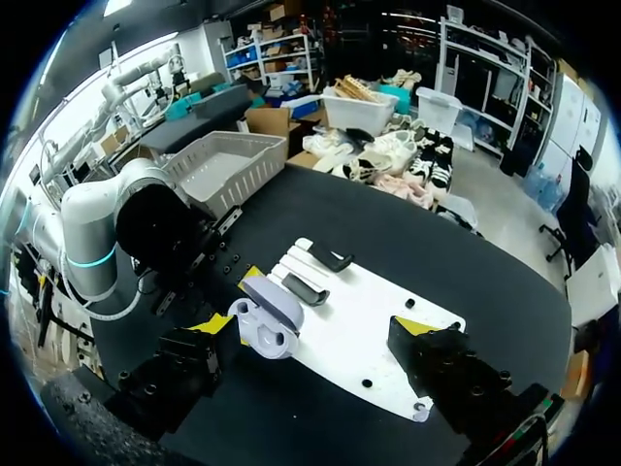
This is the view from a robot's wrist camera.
Is the distance from the camera to the surface at x=205, y=305 greater than the distance to the surface at x=319, y=282?
[a] No [b] Yes

a

How far does the surface at x=262, y=118 sit from the surface at x=217, y=161?
[a] 0.692 m [b] 1.051 m [c] 0.455 m

b

How far are the surface at x=180, y=143 and the surface at x=256, y=321 from each other?
[a] 1.232 m [b] 2.272 m

a

How far away from the viewer does the surface at x=262, y=118 sit?
[a] 0.448 m [b] 0.259 m [c] 0.775 m [d] 1.339 m

d

